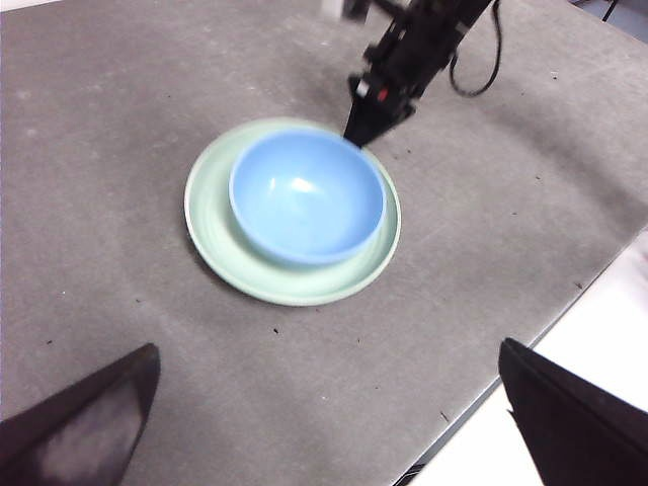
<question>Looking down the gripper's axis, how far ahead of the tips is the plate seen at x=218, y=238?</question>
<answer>0.308 meters</answer>
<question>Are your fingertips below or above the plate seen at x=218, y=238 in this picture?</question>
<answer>below</answer>
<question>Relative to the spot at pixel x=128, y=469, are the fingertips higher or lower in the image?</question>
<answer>higher</answer>
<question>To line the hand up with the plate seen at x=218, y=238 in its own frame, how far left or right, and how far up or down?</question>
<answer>left: 0.109 meters; down: 0.078 meters</answer>
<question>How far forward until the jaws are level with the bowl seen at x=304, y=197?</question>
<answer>0.359 meters</answer>
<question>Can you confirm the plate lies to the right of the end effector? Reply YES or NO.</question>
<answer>NO</answer>
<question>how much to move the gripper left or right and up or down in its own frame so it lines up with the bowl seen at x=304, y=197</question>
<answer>left: 0.030 meters; down: 0.052 meters</answer>
